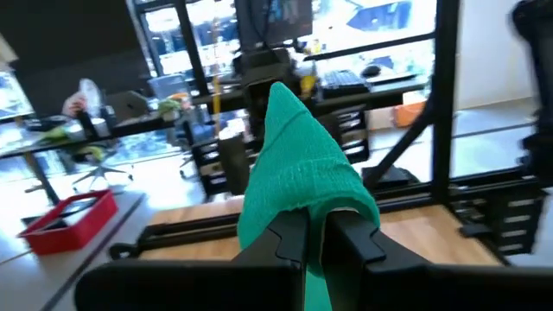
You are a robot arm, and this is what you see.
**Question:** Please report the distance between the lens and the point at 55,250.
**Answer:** 2.13 m.

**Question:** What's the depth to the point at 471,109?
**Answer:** 3.42 m.

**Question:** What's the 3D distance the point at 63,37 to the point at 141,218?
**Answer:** 2.22 m.

